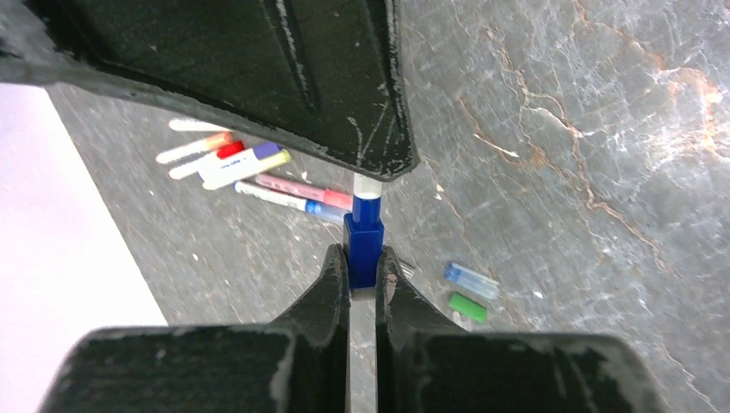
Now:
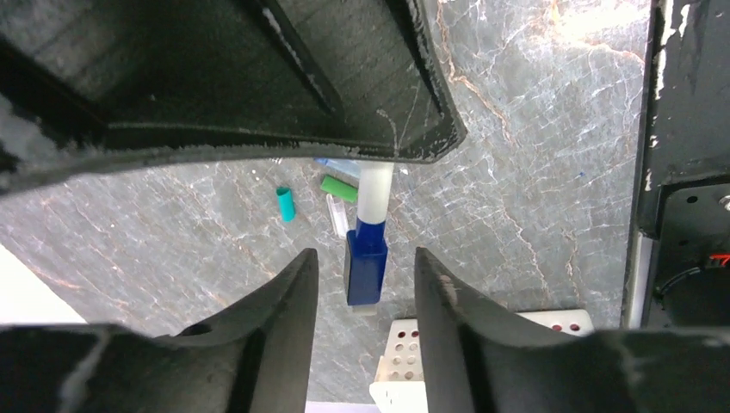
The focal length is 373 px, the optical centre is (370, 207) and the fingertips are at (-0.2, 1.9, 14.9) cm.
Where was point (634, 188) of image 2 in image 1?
out of view
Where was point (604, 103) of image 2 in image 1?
out of view
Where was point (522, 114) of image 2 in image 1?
[678, 242]
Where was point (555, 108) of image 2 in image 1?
[723, 237]
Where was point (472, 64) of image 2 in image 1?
[612, 191]
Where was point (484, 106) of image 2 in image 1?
[629, 232]
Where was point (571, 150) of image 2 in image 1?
out of view
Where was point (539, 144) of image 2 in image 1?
[705, 275]
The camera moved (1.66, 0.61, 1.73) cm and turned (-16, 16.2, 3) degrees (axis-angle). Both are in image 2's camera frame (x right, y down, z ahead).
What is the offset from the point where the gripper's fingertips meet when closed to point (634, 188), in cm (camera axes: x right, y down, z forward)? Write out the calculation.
Same point in image 1: out of view, so can't triangulate
Depth ≈ 26.7 cm
Right of the camera ≈ 19.1 cm
Down from the camera ≈ -1.4 cm
Offset = (right, down, depth) - fingertips = (19.1, -1.4, 26.7) - (-0.2, 1.9, 14.9) = (19.3, -3.3, 11.8) cm
Is that point where the fingertips would close? no
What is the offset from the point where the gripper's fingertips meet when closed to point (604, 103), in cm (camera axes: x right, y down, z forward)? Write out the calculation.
Same point in image 1: out of view, so can't triangulate
Depth ≈ 23.7 cm
Right of the camera ≈ 15.0 cm
Down from the camera ≈ -6.7 cm
Offset = (right, down, depth) - fingertips = (15.0, -6.7, 23.7) - (-0.2, 1.9, 14.9) = (15.2, -8.6, 8.8) cm
Is that point where the fingertips would close? no
